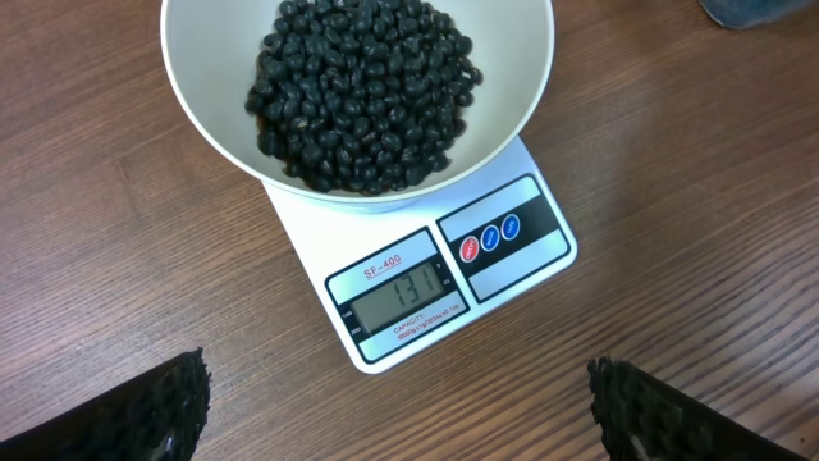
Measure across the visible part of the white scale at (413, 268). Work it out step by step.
Actual span: about 15.2 cm
Edges: (313, 284), (538, 169)
Apparent span = sqrt((538 - 313)^2 + (284 - 169)^2) = 253 px
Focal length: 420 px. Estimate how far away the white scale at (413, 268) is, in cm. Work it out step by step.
Distance from the camera = focal length * actual span / apparent span = 420 * 15.2 / 253 = 25.2 cm
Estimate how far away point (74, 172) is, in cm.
26.0
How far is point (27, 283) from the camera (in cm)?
24.6
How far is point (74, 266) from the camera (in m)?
0.25
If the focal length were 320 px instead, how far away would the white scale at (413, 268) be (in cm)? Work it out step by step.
Distance from the camera = focal length * actual span / apparent span = 320 * 15.2 / 253 = 19.2 cm
